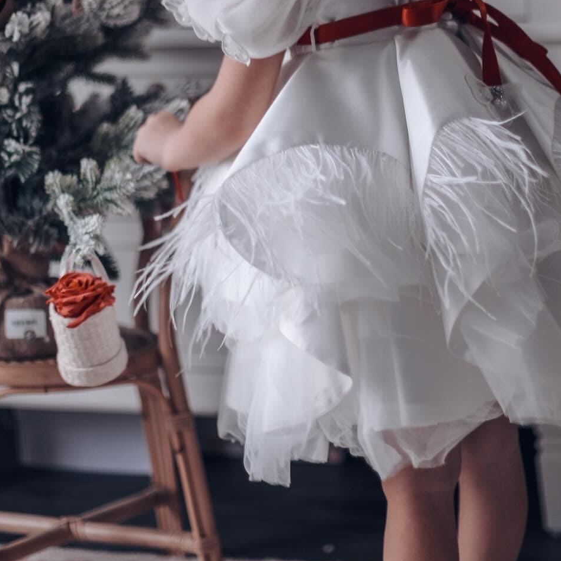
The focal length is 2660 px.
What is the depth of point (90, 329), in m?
2.907
